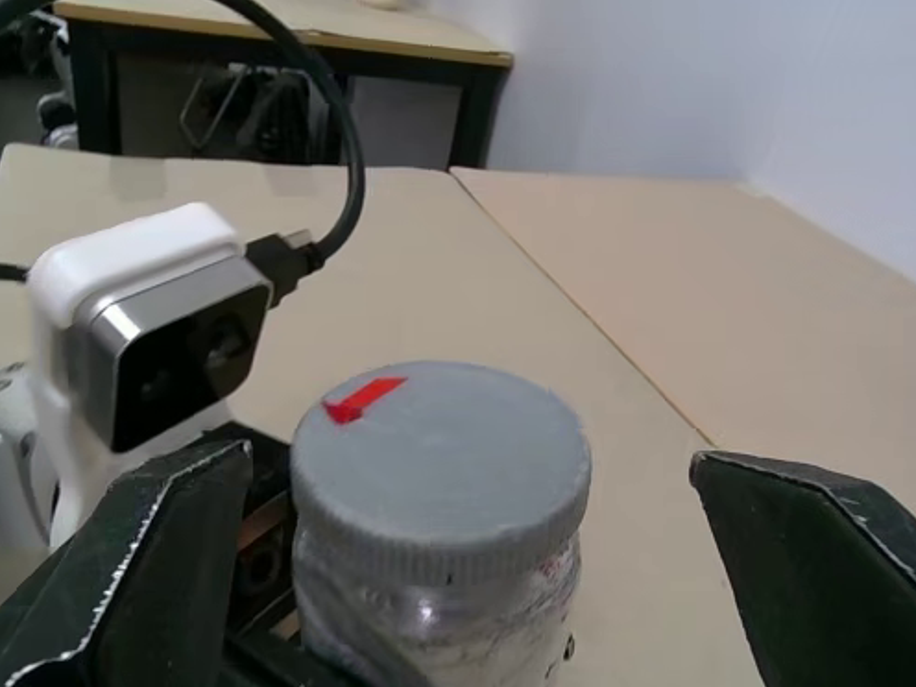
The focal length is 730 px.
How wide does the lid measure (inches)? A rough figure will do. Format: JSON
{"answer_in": 2}
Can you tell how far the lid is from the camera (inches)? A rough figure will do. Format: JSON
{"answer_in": 5}
